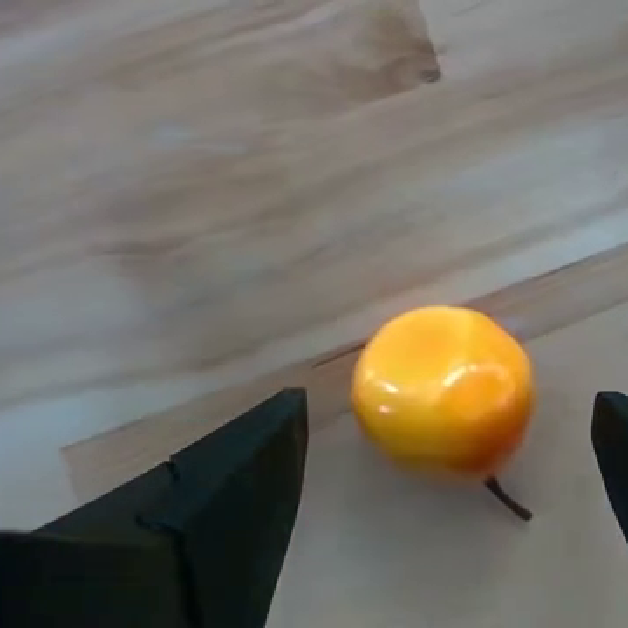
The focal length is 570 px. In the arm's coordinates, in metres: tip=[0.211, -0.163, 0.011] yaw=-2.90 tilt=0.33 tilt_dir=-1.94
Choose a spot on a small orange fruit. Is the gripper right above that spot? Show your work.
Small orange fruit: pixel (445, 388)
Going straight down, the gripper lands at: (448, 416)
Offset right in the image ~ -0.005 m
Offset up in the image ~ 0.009 m
Image right, in the arm's axes = (cos(yaw), sin(yaw)) = (cos(-2.90), sin(-2.90)) = (-0.971, -0.239)
Image up, in the arm's axes = (-sin(yaw), cos(yaw)) = (0.239, -0.971)
Move = offset right * image right + offset up * image up = -0.005 * (-0.971, -0.239) + 0.009 * (0.239, -0.971) = (0.007, -0.008) m
Goal = tip + move = (0.211, -0.163) + (0.007, -0.008) = (0.218, -0.171) m
Distance to move = sqrt(0.007**2 + (-0.008)**2) = 0.011 m
Lined up (within 0.02 m)? 0.011 < 0.02, so yes
